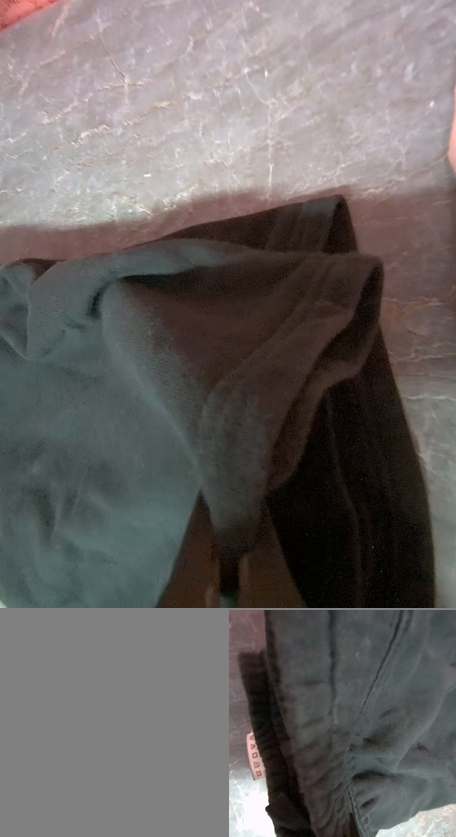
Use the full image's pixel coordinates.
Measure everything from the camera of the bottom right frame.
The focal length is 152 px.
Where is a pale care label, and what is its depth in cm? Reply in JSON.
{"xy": [255, 757], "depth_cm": 13.0}
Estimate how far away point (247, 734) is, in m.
0.131
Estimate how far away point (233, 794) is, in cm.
13.3
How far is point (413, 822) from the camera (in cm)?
25.1
